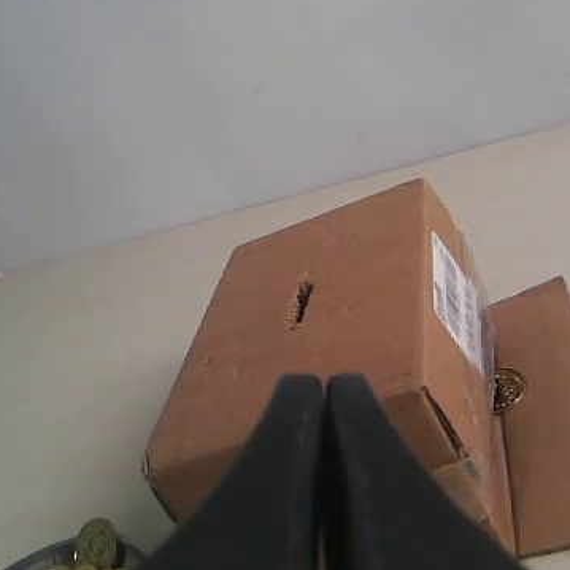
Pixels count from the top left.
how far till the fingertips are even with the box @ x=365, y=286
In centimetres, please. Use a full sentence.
The along-axis distance from the fingertips to the box @ x=365, y=286 works out to 24 cm.
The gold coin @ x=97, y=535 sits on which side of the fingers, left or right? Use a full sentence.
Relative to the gripper, the gold coin @ x=97, y=535 is on the left.
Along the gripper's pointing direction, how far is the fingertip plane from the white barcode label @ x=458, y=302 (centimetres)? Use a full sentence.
In the gripper's forward direction, the gap from the tips to the white barcode label @ x=458, y=302 measures 24 cm.
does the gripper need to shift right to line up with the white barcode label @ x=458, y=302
yes
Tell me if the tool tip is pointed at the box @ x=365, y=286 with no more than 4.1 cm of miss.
no
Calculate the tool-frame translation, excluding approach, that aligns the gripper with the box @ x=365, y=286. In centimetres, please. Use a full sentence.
In the gripper's own frame, pointing the fingers straight at the box @ x=365, y=286 calls for a shift of 3 cm right and 9 cm down.
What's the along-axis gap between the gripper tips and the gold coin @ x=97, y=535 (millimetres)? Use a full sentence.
To be level with the gold coin @ x=97, y=535, the gripper must still advance 267 mm.
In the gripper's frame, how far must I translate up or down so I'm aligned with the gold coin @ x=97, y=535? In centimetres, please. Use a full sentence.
For the arm to point straight at the gold coin @ x=97, y=535, its up/down shift in the tool frame is 26 cm down.
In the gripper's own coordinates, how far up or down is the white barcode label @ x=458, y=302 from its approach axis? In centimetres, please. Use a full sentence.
The up/down offset of the white barcode label @ x=458, y=302 from the tool axis, in the gripper's frame, is 10 cm down.
